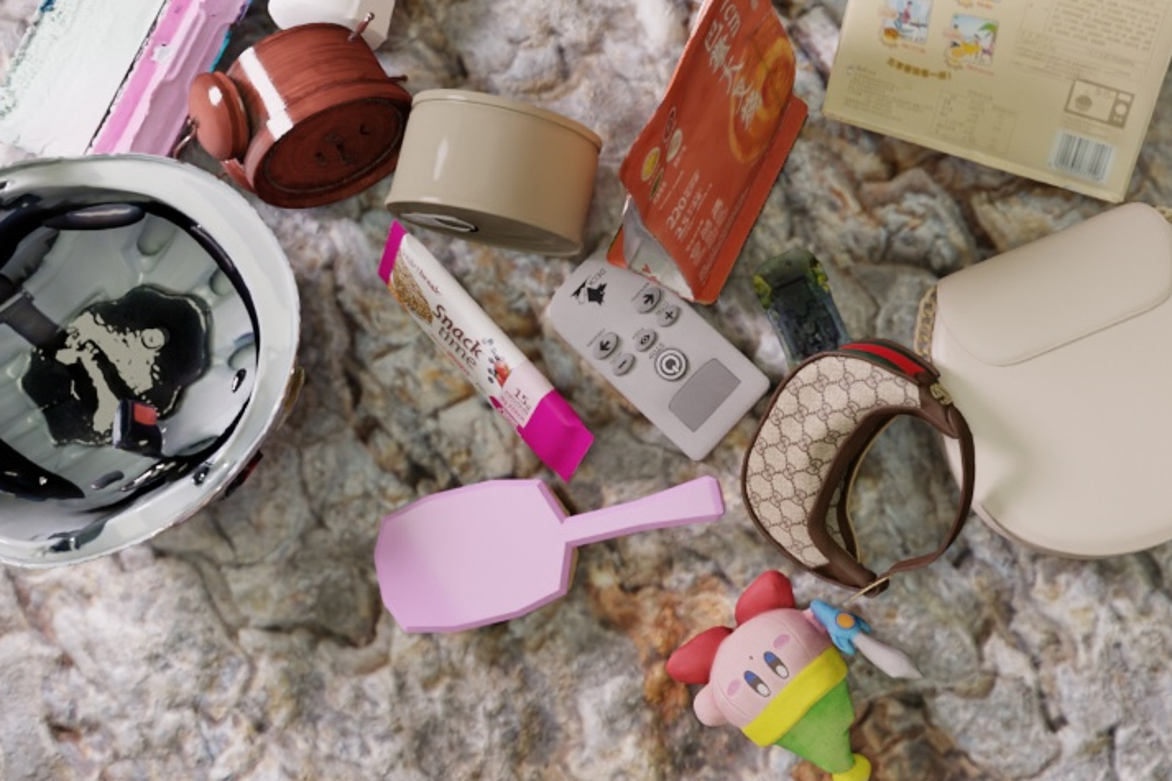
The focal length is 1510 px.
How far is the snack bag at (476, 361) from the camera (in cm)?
99.5
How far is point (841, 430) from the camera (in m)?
0.911
